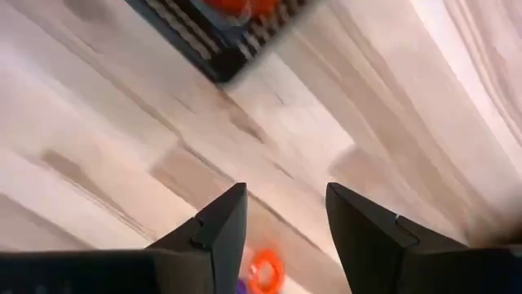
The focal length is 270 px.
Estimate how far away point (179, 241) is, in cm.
6.1
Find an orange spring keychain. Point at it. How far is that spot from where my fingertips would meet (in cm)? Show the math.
Where the fingertips would meet: at (289, 193), depth ~ 10.9 cm
Orange spring keychain: at (265, 258), depth ~ 24.7 cm
Ahead = object depth - fingertip depth = 24.7 - 10.9 = 13.8 cm
Right of the fingertips ~ -0.9 cm
Down from the fingertips ~ 8.4 cm
Distance = sqrt(ahead**2 + right**2 + down**2) = sqrt(13.8**2 + (-0.9)**2 + 8.4**2) = 16.2 cm
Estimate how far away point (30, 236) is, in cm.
22.4
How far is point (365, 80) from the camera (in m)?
0.19
